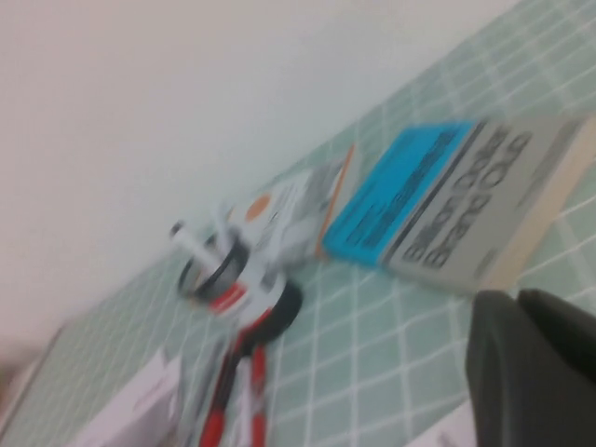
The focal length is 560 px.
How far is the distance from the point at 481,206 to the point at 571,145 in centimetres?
7.1

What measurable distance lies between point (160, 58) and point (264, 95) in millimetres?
142

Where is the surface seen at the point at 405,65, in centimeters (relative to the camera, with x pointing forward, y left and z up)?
(70.3, -14.3, 20.4)

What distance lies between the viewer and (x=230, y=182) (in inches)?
33.78

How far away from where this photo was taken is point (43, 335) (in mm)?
1197

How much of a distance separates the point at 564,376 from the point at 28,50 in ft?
2.657

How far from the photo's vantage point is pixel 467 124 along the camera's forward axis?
19.68 inches

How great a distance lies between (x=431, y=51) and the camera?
68.8 cm

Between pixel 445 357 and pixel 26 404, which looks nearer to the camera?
pixel 445 357

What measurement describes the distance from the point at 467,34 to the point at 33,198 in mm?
706

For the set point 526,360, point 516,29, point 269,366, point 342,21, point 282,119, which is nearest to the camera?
point 526,360

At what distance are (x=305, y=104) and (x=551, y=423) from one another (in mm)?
712

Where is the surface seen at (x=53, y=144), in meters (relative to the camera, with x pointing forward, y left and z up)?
(0.851, 0.355, 0.128)

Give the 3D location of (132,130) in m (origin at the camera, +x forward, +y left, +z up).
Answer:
(0.818, 0.228, 0.144)

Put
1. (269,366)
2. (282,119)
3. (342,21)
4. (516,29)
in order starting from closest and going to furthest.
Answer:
(269,366) < (516,29) < (342,21) < (282,119)

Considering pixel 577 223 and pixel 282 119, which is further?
pixel 282 119

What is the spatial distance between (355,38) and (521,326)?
0.642 m

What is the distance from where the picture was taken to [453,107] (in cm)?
58.9

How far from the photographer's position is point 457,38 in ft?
2.210

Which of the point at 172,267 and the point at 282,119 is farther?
the point at 172,267

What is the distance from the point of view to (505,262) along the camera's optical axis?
1.237 feet

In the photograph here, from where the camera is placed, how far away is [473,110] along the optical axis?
55.6 centimetres

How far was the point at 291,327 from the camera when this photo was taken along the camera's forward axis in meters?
0.545
